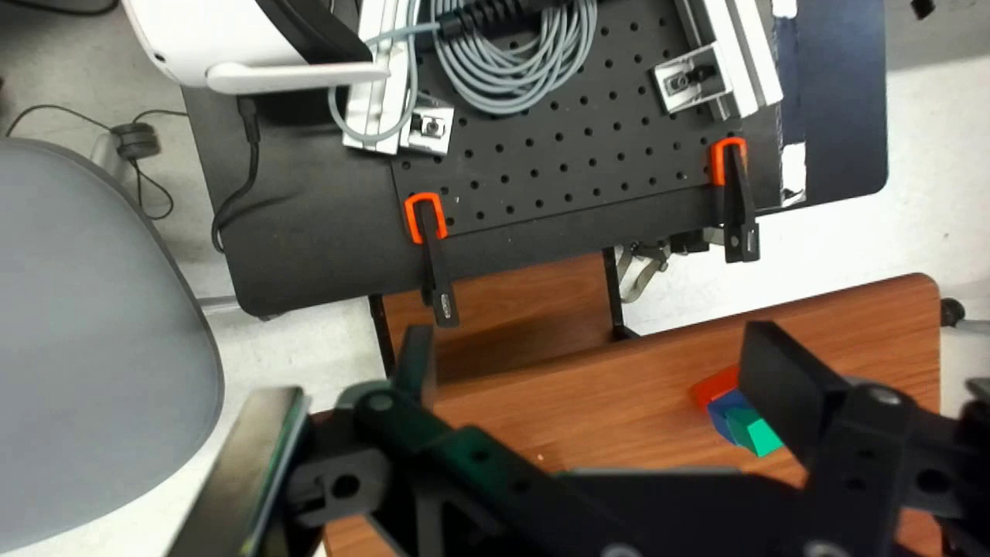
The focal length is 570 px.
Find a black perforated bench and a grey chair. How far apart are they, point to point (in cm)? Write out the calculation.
Black perforated bench: pixel (541, 171), depth ≈ 47.8 cm
Grey chair: pixel (100, 333), depth ≈ 66.2 cm
Offset across the image ≈ 52.2 cm
Depth offset = 66.2 - 47.8 = 18.4 cm
Distance = √(offset across the image² + depth offset²) = √(52.2² + 18.4²) = 55.3 cm
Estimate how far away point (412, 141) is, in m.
0.443
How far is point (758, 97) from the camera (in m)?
0.469
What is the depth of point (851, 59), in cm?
52.2
